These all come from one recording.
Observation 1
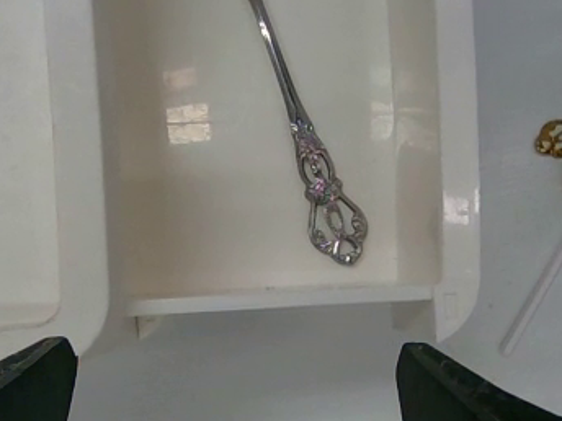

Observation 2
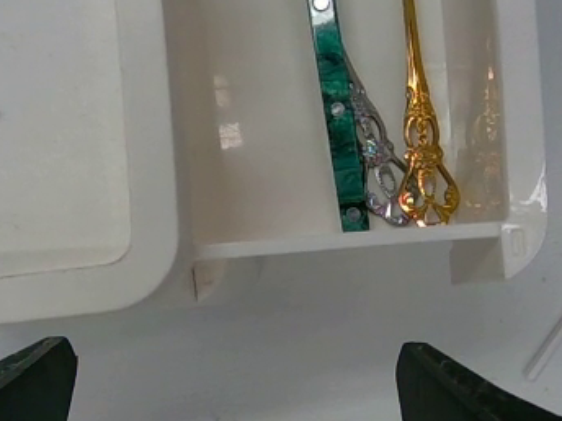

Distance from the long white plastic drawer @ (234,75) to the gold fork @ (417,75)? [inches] 3.2 in
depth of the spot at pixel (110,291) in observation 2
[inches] 7.7 in
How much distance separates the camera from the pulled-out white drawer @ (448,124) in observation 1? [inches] 9.0 in
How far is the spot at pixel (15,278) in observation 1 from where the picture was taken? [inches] 8.0 in
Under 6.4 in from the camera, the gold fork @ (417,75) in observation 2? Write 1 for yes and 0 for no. 0
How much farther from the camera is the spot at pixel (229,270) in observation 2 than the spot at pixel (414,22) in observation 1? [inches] 7.5 in
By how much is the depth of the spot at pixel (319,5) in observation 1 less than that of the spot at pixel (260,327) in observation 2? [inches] 5.8 in
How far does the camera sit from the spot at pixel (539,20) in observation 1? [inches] 18.1 in
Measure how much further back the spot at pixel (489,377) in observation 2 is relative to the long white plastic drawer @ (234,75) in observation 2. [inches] 5.1 in
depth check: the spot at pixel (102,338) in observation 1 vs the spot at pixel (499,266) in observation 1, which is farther the spot at pixel (499,266) in observation 1
